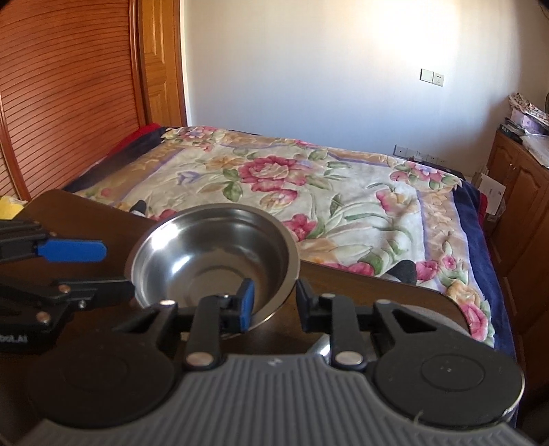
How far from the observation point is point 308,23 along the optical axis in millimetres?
1300

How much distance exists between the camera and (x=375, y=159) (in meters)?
1.023

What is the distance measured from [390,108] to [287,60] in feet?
2.593

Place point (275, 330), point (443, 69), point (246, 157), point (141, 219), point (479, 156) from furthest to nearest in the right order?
point (479, 156) > point (443, 69) > point (246, 157) > point (141, 219) > point (275, 330)

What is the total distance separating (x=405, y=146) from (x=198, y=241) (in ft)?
5.900

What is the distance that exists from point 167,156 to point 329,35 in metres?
1.313

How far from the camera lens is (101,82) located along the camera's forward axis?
2.444ft

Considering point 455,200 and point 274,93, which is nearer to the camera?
point 455,200

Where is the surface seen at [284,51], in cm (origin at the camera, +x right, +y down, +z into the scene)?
(5.1, -122.8, 147.9)

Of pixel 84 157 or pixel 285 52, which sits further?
pixel 285 52

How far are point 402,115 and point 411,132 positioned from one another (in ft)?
0.455

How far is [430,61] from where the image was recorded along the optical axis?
116.4 centimetres

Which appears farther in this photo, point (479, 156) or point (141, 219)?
point (479, 156)

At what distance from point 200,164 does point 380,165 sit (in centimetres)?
73.7

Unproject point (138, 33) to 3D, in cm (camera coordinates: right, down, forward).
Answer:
(-63.7, -88.5, 77.4)

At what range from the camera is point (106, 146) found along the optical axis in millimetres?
904

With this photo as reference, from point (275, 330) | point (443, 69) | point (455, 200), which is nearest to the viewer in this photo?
point (275, 330)

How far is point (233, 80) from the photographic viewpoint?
68.32 inches

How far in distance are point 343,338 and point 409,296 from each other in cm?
16.1

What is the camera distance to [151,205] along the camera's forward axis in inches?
29.43

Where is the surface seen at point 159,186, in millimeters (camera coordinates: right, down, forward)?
(-417, -142, 826)

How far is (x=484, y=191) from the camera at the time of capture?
1.229 m

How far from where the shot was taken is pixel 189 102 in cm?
197.4
